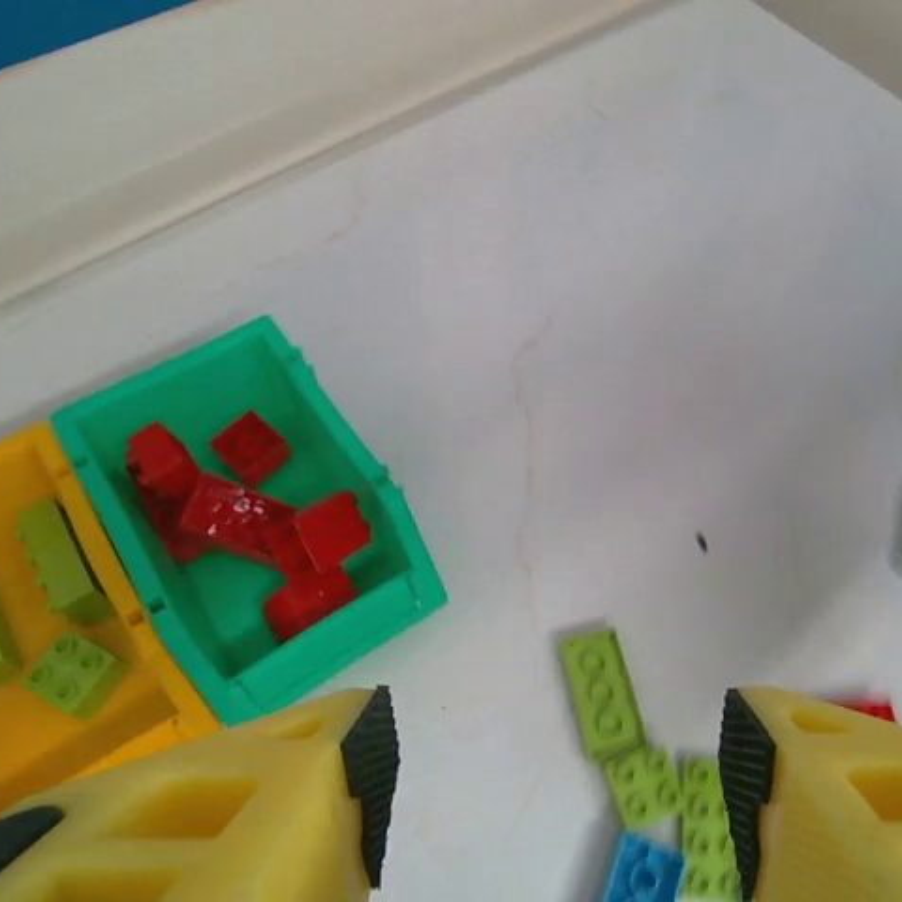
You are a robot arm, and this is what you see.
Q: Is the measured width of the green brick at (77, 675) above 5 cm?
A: no
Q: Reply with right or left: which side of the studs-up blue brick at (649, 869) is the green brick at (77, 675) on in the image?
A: left
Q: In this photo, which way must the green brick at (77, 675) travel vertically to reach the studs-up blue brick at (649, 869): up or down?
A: down
